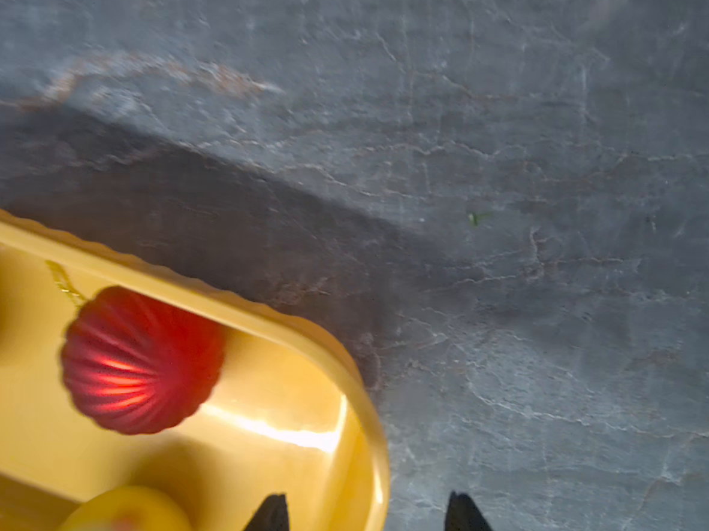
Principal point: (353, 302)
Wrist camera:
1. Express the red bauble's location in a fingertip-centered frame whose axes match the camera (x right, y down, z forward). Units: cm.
-7.8, -3.0, 4.6
